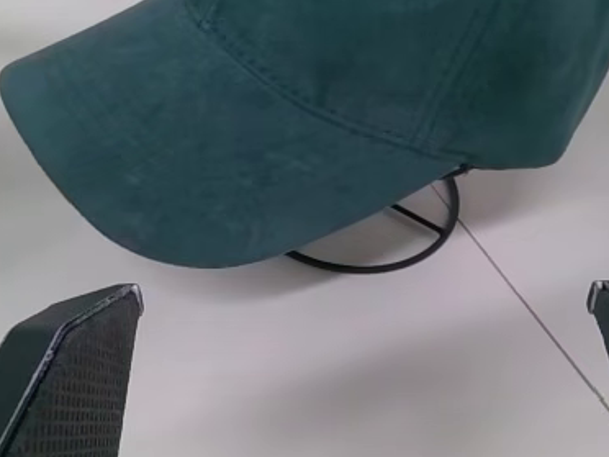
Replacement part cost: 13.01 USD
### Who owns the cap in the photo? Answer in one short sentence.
I can't tell who owns it from the photo.

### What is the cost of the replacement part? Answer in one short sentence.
The replacement part costs 13.01 USD.

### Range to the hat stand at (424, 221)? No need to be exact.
I'd estimate 338 mm.

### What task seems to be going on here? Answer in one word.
Grasping

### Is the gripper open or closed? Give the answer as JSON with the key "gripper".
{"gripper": "open"}

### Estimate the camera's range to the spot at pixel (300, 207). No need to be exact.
It's roughly 241 mm from the lens.

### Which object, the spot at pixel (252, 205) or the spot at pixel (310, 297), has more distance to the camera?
The spot at pixel (310, 297).

